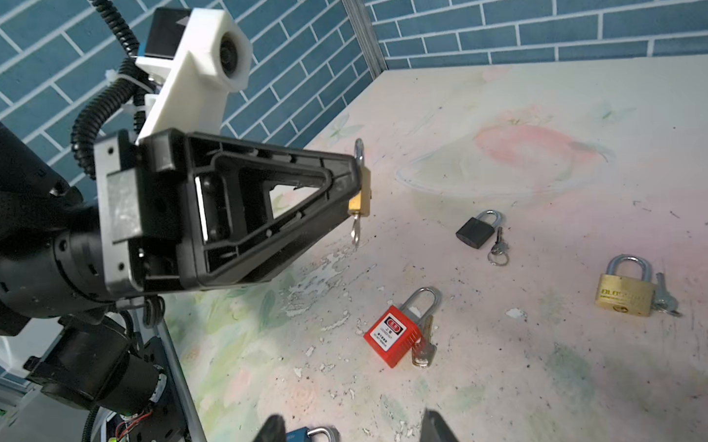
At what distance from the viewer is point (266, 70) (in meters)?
0.74

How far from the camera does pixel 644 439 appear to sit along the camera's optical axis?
0.22 metres

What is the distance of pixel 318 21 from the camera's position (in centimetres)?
78.1

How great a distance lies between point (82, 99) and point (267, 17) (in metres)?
0.38

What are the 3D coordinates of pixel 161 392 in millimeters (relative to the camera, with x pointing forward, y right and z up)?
(435, -263, -220)

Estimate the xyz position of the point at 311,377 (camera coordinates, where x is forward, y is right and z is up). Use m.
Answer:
(0.357, -0.047, -0.164)

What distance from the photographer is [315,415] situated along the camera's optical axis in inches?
12.84

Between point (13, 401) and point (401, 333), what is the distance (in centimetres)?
73.9

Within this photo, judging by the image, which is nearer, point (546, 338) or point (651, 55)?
point (546, 338)

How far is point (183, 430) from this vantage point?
380mm

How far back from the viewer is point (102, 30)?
21.74 inches

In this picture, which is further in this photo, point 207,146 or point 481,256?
point 481,256

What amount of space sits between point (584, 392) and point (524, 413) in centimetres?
4.6

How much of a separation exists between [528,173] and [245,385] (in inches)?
16.70

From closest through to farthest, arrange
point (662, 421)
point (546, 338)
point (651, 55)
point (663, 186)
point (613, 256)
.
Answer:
point (662, 421)
point (546, 338)
point (613, 256)
point (663, 186)
point (651, 55)

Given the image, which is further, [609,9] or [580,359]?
[609,9]

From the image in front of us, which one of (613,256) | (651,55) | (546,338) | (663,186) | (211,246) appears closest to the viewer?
(211,246)

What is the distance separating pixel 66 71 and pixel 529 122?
2.357 feet

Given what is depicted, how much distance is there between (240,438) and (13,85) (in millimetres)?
593

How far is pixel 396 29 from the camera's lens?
0.79 metres

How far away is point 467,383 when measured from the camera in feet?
0.94

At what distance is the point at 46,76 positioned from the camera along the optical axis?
1.724 ft

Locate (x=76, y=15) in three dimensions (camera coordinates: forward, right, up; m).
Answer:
(0.530, -0.436, 0.300)
